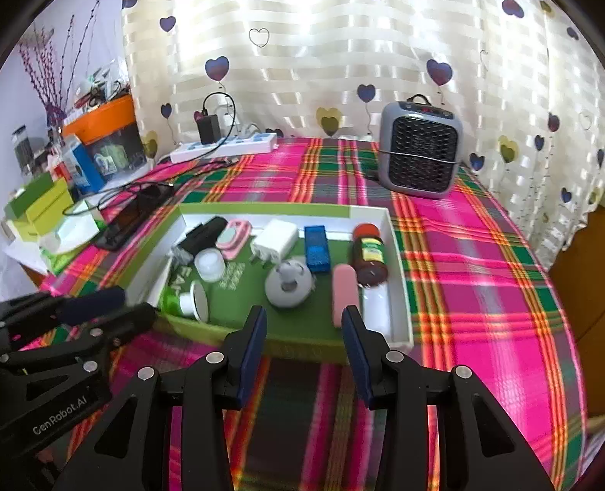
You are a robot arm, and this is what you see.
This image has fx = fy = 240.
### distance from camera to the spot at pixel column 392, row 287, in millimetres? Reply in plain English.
From the lens, the spot at pixel column 392, row 287 is about 177 millimetres away.

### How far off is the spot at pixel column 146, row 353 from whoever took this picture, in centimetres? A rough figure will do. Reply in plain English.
Along the camera's viewing axis, the spot at pixel column 146, row 353 is 15 centimetres out.

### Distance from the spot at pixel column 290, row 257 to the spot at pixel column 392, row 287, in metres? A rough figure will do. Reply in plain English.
The vector from the spot at pixel column 392, row 287 to the spot at pixel column 290, row 257 has a length of 0.10 metres.

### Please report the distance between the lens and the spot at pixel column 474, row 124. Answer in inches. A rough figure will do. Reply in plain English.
In camera coordinates, the spot at pixel column 474, row 124 has a depth of 15 inches.

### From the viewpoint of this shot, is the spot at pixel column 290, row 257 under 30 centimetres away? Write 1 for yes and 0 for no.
1

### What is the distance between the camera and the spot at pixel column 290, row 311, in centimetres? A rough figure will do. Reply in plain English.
The distance between the lens and the spot at pixel column 290, row 311 is 18 centimetres.

